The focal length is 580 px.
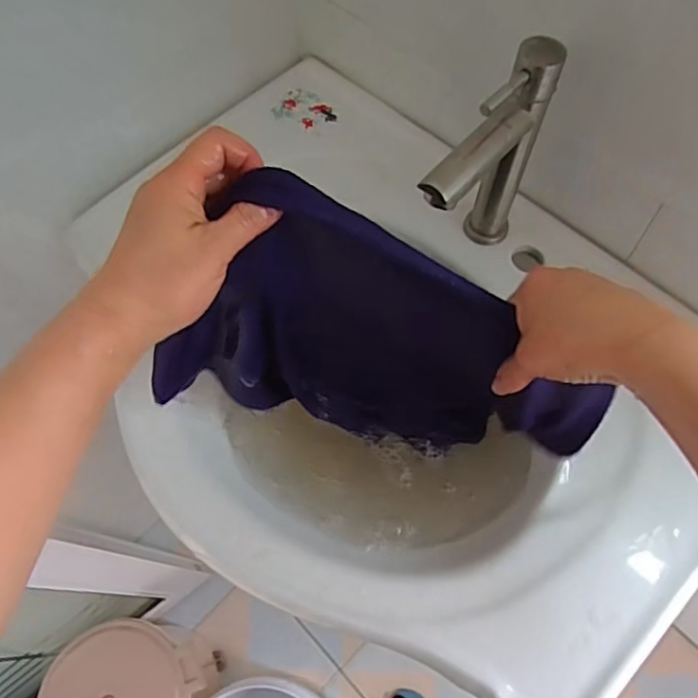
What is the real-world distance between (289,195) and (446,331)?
142 mm

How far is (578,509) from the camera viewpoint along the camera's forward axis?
42.5 cm

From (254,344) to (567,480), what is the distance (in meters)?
0.254

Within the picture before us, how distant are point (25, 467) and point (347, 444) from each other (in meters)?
0.298

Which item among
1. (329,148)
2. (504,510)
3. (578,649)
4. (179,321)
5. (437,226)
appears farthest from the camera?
(329,148)

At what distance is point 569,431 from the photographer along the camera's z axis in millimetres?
433

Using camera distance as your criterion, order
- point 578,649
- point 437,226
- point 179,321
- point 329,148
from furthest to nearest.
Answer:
point 329,148, point 437,226, point 578,649, point 179,321

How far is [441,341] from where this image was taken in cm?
39.7

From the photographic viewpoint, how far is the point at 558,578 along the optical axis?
40.9 centimetres

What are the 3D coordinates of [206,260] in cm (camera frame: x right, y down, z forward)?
(-7.1, -4.4, 28.7)

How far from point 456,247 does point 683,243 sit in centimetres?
18.7

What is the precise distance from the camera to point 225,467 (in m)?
0.487

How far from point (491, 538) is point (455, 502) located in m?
0.039

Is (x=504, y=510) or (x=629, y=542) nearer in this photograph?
(x=629, y=542)

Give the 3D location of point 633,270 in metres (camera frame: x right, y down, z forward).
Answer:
(0.247, -0.068, 0.504)

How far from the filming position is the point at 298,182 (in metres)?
0.312

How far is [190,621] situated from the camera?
44.50 inches

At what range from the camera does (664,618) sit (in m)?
0.390

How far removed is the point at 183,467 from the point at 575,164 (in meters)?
0.413

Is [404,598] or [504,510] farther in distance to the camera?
[504,510]

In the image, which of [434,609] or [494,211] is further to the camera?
[494,211]

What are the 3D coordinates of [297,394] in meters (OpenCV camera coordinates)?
(-0.045, 0.039, 0.499)

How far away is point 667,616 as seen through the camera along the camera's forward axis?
39.1cm
